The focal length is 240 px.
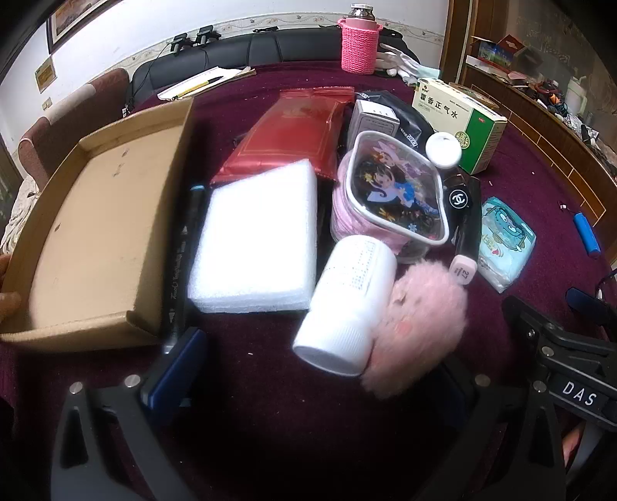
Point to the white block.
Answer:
[258, 239]

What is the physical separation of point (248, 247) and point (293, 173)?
5.3 centimetres

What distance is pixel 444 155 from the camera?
0.14 metres

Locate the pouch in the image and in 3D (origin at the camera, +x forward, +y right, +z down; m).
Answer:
(393, 193), at (0.128, 0.050, -0.039)

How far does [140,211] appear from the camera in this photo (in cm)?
15.6

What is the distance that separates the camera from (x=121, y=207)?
158mm

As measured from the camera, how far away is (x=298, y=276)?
0.325 ft

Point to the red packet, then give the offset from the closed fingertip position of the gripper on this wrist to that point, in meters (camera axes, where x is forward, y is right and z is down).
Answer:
[293,131], offset (0.027, -0.010, -0.130)

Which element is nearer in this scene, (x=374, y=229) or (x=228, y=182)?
(x=374, y=229)

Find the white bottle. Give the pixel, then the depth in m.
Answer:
(347, 308), 0.090 m

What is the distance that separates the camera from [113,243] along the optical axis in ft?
0.45

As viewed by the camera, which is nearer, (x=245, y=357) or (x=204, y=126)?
(x=245, y=357)

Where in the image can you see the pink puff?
[420,328]

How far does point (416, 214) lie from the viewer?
0.401 ft

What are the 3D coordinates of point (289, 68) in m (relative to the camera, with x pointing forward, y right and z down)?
(0.429, -0.044, -0.461)

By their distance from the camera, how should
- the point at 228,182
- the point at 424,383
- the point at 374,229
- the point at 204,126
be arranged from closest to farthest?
the point at 424,383, the point at 374,229, the point at 228,182, the point at 204,126

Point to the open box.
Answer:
[96, 239]

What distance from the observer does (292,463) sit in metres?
0.08

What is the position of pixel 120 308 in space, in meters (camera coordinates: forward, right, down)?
(0.112, -0.117, 0.030)

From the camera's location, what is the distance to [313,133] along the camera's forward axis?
0.518 ft

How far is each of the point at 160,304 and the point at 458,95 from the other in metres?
0.30

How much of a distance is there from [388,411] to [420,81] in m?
0.29

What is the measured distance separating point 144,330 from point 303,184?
0.365 feet
